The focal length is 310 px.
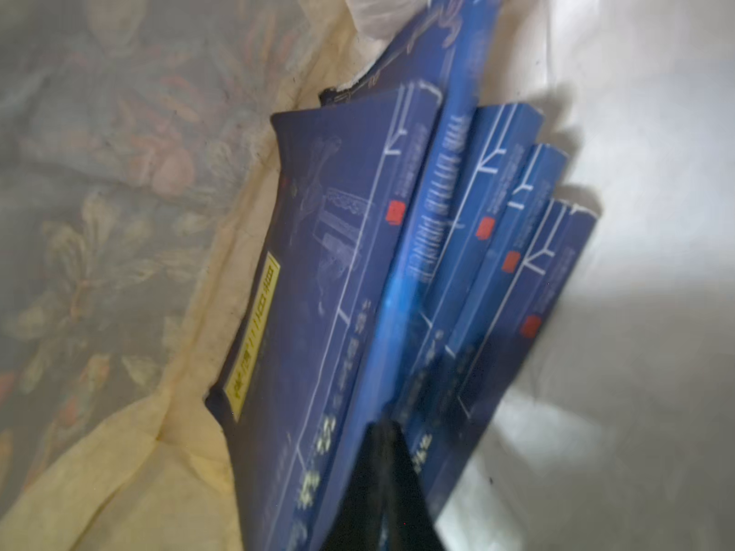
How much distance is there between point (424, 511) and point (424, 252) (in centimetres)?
5.9

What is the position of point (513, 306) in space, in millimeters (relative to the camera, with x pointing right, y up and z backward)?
(47, -9, -96)

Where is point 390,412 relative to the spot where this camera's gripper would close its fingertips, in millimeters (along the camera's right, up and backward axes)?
(1, 9, -2)

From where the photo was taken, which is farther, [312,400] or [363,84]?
[363,84]

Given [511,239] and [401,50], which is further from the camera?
[401,50]

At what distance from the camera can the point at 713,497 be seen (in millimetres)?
62

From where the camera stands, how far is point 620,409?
3.06 inches

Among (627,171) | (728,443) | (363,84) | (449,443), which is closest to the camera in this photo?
(728,443)

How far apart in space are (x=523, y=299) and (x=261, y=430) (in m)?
0.129

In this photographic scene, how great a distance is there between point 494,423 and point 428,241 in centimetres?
7.0

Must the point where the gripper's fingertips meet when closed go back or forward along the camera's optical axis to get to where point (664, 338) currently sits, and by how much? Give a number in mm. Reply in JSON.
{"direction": "back", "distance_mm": 26}

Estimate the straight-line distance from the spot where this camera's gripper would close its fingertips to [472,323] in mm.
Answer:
44

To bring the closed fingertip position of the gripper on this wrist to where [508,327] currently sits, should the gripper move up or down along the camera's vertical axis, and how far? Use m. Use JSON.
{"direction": "up", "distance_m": 0.033}

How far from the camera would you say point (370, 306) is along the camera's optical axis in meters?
0.099

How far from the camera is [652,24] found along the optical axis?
0.077 m

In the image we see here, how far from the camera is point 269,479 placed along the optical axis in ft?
0.441

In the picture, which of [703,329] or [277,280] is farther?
[277,280]

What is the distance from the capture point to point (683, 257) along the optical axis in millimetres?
66

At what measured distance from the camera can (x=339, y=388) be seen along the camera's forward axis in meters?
0.104

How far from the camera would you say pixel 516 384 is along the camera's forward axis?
0.108 metres

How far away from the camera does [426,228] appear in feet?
0.299

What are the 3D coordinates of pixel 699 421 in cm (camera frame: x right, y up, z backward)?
(7.3, -3.0, -6.4)

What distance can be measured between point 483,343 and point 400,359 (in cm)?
2.9

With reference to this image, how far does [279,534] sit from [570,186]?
0.512 ft

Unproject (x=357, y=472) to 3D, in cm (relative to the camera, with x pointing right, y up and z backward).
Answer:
(-0.2, -4.4, -7.5)

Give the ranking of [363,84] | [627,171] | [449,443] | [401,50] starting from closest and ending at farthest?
[627,171], [449,443], [401,50], [363,84]

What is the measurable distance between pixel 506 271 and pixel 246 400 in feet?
0.497
